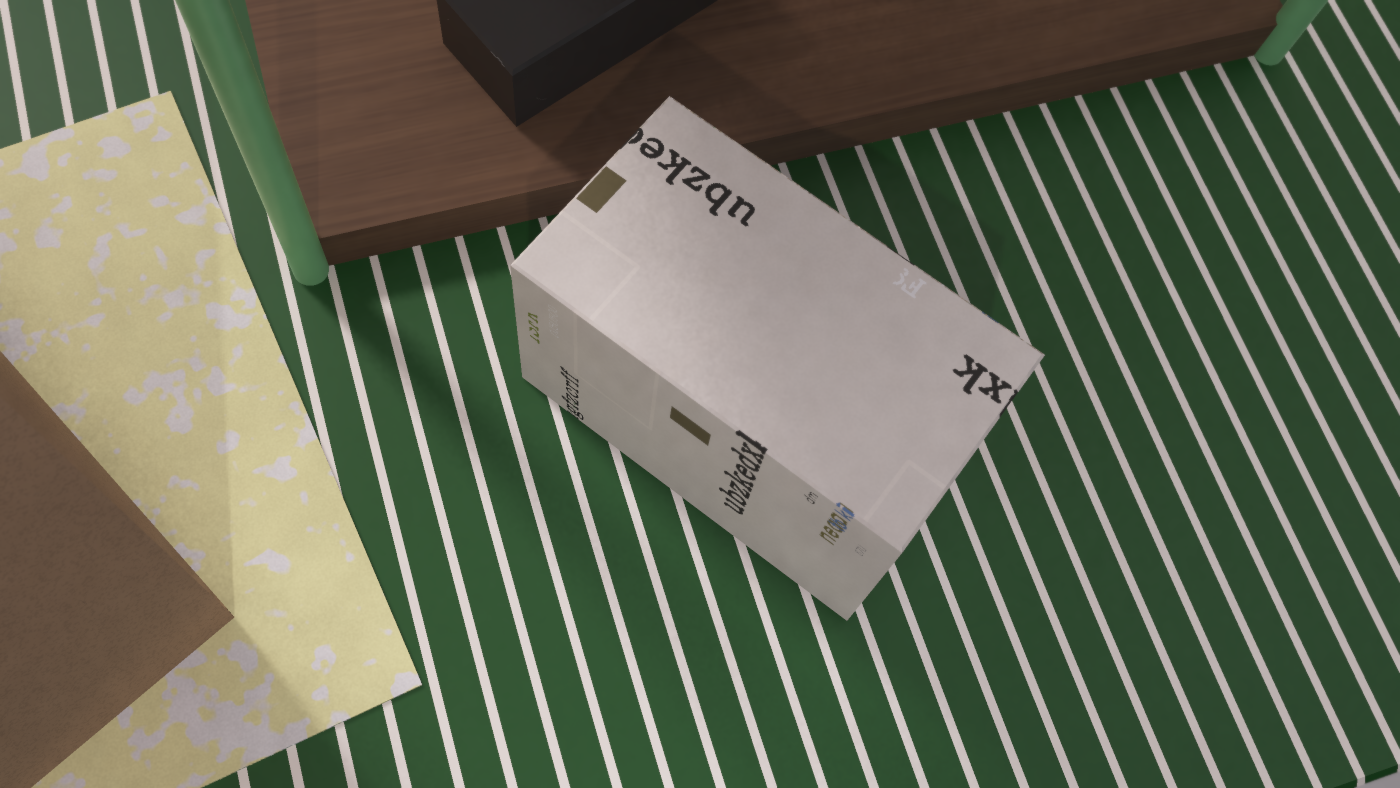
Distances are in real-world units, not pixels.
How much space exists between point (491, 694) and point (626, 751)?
0.132ft

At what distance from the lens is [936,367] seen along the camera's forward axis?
34.0cm

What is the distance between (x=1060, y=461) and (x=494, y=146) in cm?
19.8

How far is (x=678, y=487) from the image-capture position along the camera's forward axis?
0.395 metres

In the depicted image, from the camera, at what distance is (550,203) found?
1.395ft

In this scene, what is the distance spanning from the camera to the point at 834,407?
13.15 inches

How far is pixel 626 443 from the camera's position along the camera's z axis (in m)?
0.394

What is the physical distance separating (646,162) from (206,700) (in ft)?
0.611

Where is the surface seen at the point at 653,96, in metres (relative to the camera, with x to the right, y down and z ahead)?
(-0.015, -0.094, 0.431)

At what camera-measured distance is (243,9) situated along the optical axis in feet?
1.482

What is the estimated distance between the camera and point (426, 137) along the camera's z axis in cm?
41.9

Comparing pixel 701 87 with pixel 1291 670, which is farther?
pixel 701 87

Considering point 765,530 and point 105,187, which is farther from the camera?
point 105,187

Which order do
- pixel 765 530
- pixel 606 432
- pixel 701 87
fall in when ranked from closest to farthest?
pixel 765 530, pixel 606 432, pixel 701 87

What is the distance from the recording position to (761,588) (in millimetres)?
392

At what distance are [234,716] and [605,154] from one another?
19.5 cm

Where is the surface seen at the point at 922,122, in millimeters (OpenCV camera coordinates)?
(73, -89, 450)

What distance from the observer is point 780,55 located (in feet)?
1.446

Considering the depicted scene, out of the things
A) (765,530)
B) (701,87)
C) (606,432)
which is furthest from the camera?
(701,87)

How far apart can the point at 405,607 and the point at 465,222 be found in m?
0.119

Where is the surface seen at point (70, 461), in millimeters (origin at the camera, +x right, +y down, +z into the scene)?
(-119, 13, 259)

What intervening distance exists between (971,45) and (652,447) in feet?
0.584
